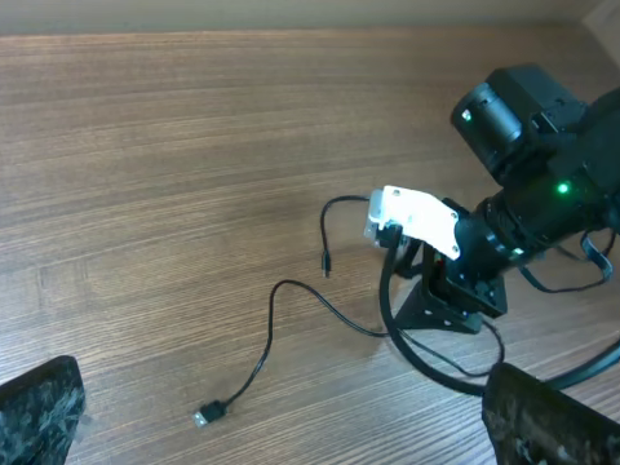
- Calculate the distance from the spot at (578, 133) to the spot at (154, 187). In meters, please.
- 0.363 meters.
- Which is closer to the camera if you compare the spot at (27, 155) and the spot at (304, 119)?
- The spot at (27, 155).
- In terms of depth, which comes first from the camera: the spot at (154, 187) or the spot at (578, 133)?
- The spot at (578, 133).
- Please tell me the depth of the spot at (225, 299) as seen from the camera. In meters, please.
- 0.396 meters.
